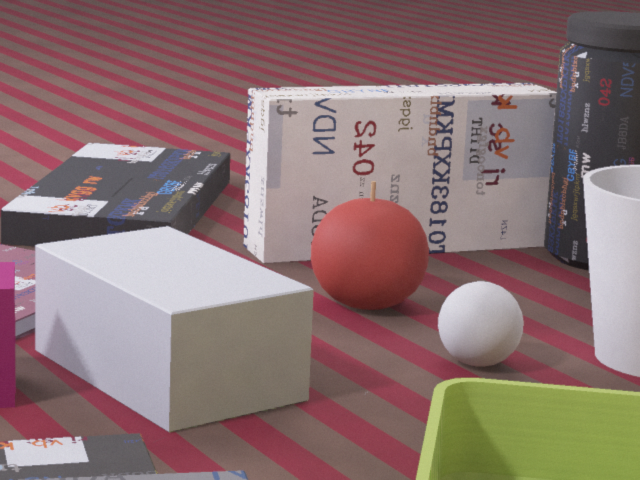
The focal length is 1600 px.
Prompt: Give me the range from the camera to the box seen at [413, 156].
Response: Depth: 36.3 in.

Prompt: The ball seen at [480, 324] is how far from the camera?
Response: 28.8 in from the camera.

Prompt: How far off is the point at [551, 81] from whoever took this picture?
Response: The depth is 62.5 in.

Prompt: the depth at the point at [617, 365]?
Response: 29.7 in from the camera.

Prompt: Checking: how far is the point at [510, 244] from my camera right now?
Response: The point at [510, 244] sits about 37.7 in away.

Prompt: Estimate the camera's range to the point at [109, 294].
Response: 26.8 in or so.

